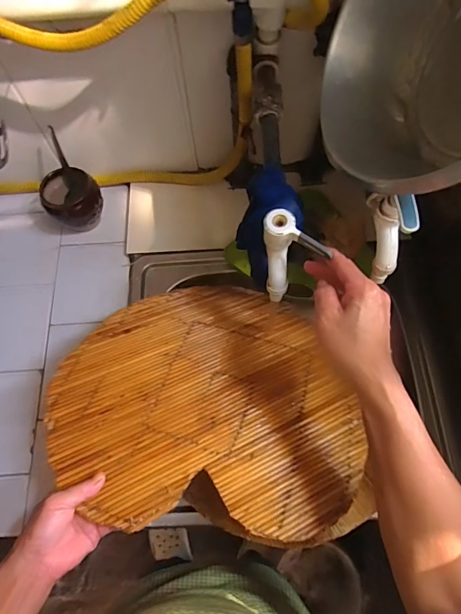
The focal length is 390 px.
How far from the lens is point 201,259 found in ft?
2.193

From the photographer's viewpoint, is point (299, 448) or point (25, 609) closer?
point (25, 609)

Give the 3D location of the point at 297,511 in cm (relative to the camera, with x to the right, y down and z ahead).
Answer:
(7.2, 21.8, 41.6)

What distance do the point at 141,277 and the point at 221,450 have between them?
33.4cm

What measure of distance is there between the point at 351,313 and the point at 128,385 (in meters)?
0.305

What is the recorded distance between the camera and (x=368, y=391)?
33.4 cm

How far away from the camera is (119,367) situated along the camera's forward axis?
0.522 metres

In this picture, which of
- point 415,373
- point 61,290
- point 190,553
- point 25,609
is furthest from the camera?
point 190,553

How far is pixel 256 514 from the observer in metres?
0.414

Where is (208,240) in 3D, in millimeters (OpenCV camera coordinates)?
(-38, -116, 679)

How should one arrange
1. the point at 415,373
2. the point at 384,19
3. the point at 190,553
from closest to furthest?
the point at 384,19
the point at 415,373
the point at 190,553

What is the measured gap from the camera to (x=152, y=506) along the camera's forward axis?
419 mm

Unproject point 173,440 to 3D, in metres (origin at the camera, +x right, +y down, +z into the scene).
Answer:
(-0.068, 0.158, 0.461)

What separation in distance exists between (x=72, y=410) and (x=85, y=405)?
0.015 m

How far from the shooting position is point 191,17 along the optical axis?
0.496 m

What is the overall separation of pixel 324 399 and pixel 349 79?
37.9cm

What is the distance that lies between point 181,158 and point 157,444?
495 millimetres

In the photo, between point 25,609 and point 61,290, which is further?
point 61,290

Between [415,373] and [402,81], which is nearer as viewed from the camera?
[402,81]

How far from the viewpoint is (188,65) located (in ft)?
1.816

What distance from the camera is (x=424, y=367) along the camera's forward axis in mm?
601

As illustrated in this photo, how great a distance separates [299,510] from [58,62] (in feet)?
2.130

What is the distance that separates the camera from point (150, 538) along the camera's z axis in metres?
1.042
